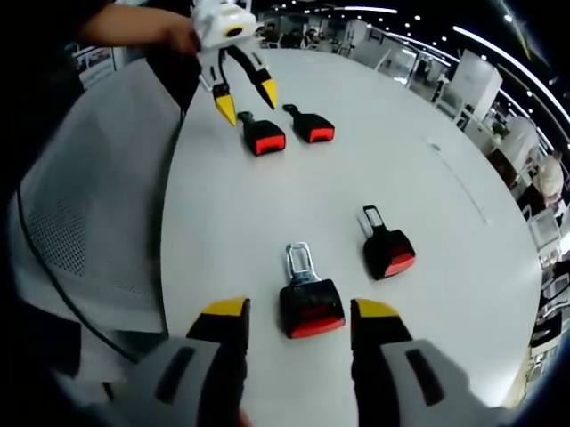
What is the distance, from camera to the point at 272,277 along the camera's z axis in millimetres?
170

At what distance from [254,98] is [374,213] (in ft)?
1.264

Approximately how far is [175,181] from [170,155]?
0.114 m

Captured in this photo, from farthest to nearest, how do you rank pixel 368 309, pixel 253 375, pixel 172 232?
1. pixel 172 232
2. pixel 253 375
3. pixel 368 309

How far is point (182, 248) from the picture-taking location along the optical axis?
17.4 centimetres

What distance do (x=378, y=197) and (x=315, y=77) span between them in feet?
1.925

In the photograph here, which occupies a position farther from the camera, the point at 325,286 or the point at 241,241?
the point at 241,241

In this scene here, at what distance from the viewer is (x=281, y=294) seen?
0.147 m

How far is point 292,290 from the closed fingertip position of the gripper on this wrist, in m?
0.019

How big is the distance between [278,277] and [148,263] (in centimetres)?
15.1

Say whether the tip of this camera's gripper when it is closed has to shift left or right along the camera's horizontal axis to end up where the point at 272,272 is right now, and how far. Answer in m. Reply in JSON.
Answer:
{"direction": "left", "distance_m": 0.021}

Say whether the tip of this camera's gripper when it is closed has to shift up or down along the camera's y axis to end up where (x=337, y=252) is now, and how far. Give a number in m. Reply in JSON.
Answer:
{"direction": "up", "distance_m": 0.027}

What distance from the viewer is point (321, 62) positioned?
2.679 feet

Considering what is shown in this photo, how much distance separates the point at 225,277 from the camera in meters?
0.165

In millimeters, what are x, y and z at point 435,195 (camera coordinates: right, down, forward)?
(257, -41, 261)

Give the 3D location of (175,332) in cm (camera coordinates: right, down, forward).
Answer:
(-10.9, 10.6, 12.7)

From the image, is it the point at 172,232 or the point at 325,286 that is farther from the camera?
the point at 172,232

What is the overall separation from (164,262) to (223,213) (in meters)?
0.087

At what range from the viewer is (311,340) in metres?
0.140

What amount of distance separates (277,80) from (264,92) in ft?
1.230

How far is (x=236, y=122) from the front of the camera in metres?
0.314

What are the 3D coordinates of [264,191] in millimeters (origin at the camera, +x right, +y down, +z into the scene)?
(-33, -32, 225)

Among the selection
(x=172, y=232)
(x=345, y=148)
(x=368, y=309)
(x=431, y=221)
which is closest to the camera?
(x=368, y=309)

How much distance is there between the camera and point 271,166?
0.821 ft

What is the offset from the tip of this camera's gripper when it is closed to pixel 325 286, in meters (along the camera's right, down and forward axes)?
(0.024, -0.006, 0.020)

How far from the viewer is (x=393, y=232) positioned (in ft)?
0.602
